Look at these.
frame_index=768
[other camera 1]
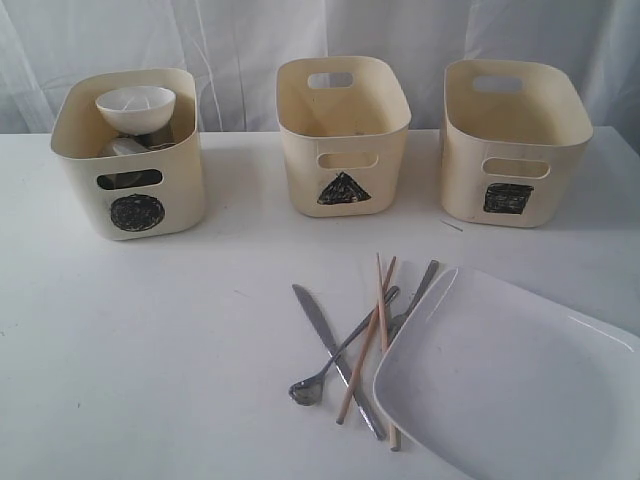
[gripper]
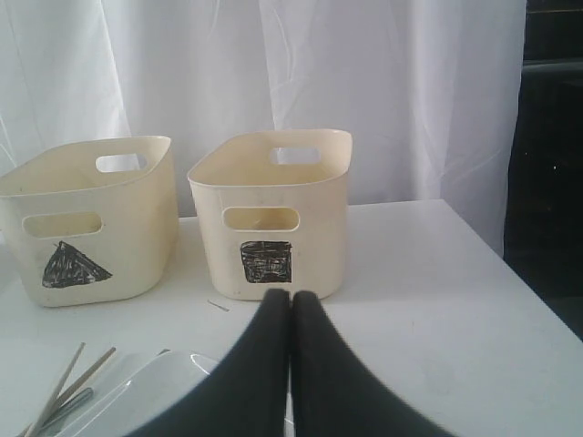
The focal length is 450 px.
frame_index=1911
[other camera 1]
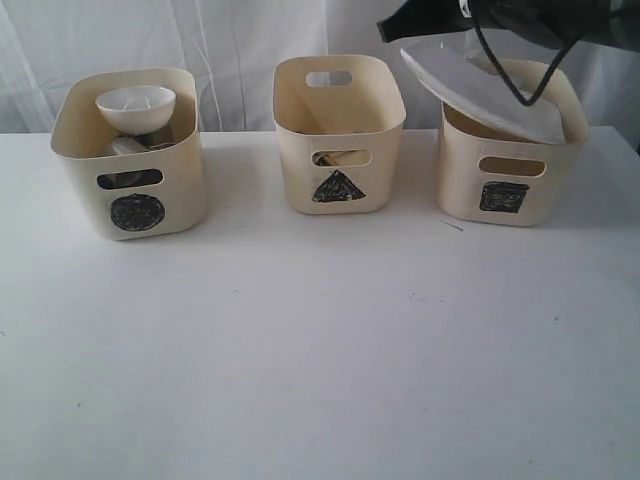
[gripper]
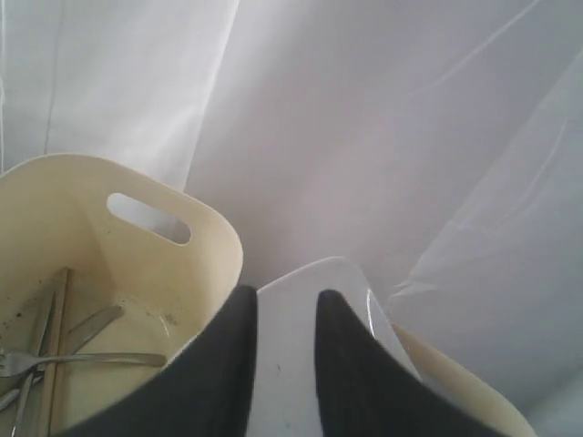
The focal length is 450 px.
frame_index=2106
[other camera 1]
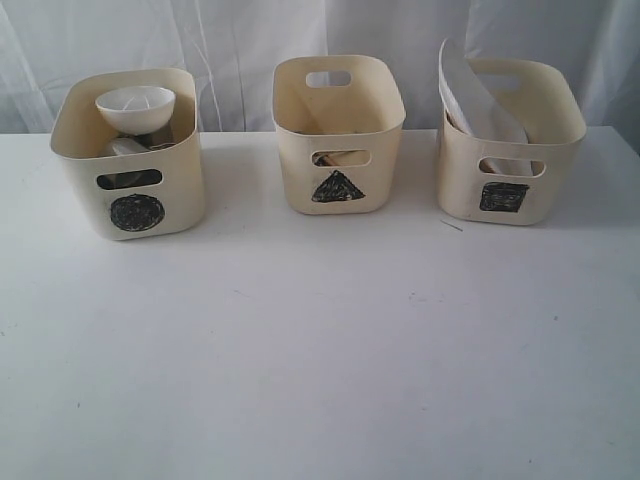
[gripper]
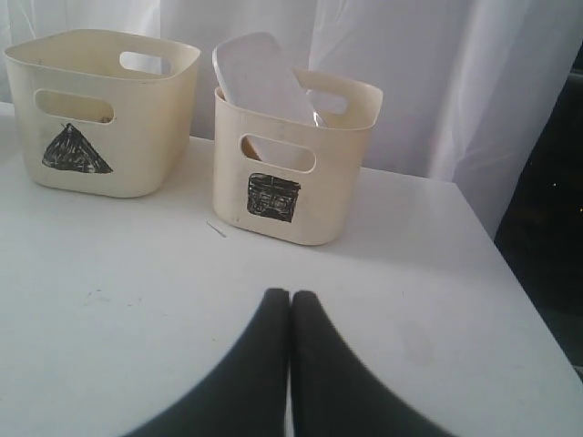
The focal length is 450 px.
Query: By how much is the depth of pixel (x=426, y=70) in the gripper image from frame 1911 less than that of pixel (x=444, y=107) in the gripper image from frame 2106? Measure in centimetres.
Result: 46.2 cm.
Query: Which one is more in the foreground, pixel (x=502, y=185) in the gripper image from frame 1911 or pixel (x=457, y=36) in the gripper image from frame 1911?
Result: Pixel (x=457, y=36) in the gripper image from frame 1911.
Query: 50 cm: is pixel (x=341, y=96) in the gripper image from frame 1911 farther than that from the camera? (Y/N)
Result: N.
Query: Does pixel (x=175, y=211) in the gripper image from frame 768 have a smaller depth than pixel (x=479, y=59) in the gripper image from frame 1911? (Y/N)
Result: N.
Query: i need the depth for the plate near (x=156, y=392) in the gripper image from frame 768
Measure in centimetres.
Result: Roughly 40.5 cm.
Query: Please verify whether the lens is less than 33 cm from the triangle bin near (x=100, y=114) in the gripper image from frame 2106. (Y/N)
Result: N.
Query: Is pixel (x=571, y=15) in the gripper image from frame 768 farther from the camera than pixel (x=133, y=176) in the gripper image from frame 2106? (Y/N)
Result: Y.
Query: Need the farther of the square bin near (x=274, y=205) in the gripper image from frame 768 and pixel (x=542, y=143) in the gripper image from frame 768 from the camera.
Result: Pixel (x=542, y=143) in the gripper image from frame 768.
